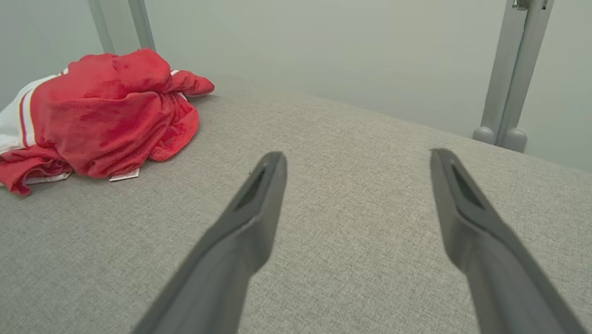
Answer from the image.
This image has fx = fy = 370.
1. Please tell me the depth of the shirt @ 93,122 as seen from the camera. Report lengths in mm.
338 mm
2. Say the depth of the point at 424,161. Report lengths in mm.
357 mm
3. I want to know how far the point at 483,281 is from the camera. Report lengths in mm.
69 mm
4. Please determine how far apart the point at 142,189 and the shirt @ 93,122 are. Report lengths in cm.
7.1 cm
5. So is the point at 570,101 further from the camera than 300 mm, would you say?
yes
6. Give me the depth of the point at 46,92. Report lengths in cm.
35.9 cm
